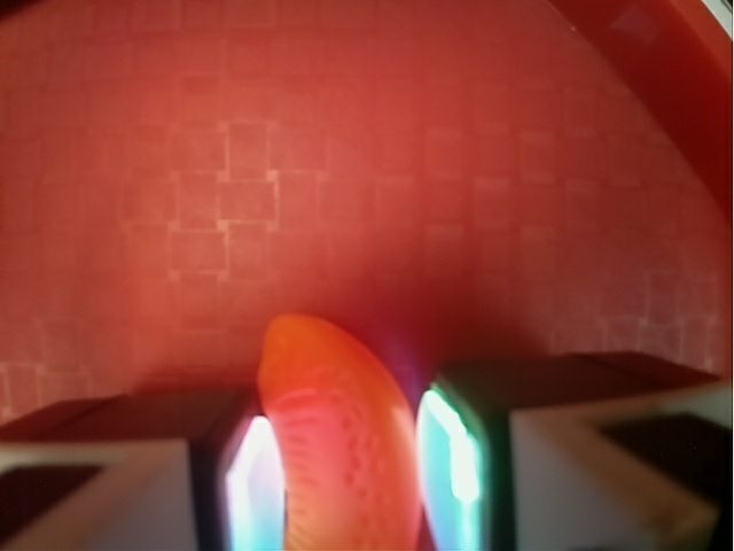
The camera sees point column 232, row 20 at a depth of 6 cm.
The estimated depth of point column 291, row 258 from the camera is 6 cm.
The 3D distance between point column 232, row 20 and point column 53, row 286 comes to 6 cm.
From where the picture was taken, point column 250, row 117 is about 6 cm away.
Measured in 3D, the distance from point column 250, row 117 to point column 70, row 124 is 3 cm.
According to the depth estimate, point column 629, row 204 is 6 cm from the camera.
